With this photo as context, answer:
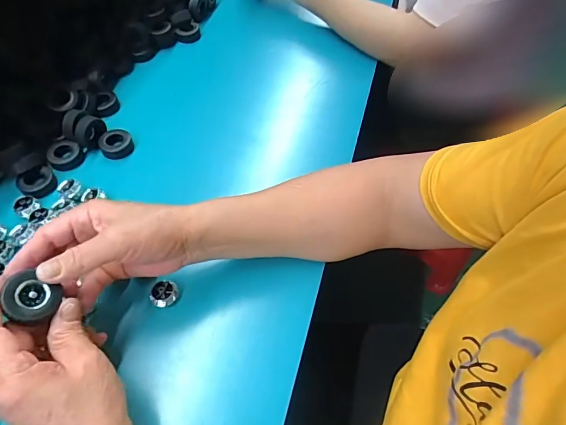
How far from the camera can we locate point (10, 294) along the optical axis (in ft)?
0.928

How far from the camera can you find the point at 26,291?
0.289 meters

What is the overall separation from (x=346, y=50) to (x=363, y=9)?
6.1 centimetres

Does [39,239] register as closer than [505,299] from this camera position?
No

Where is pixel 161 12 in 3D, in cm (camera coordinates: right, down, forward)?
(-17.6, -29.0, 59.6)

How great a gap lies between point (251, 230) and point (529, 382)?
222 millimetres

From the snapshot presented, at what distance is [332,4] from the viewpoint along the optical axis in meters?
0.621

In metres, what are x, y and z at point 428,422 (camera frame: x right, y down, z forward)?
(0.121, 0.175, 0.342)

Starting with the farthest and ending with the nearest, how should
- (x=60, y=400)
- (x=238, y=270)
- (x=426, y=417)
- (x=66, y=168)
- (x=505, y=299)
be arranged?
1. (x=66, y=168)
2. (x=238, y=270)
3. (x=426, y=417)
4. (x=505, y=299)
5. (x=60, y=400)

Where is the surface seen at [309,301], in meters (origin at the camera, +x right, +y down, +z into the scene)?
(0.026, 0.086, 0.400)

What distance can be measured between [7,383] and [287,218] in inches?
8.95

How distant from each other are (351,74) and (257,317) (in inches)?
16.45

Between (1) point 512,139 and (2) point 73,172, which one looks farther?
(2) point 73,172

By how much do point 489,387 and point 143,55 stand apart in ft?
1.929

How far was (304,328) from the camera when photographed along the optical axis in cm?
39.0

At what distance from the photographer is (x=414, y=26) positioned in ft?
1.902

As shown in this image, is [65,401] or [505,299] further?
[505,299]

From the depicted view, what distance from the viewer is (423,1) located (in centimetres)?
55.9

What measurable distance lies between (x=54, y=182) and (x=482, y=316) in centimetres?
45.0

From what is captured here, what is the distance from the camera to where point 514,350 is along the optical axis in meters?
0.254

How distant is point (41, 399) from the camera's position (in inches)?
9.86

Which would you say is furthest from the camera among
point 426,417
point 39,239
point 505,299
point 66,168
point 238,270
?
point 66,168

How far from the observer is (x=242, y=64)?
0.649 meters
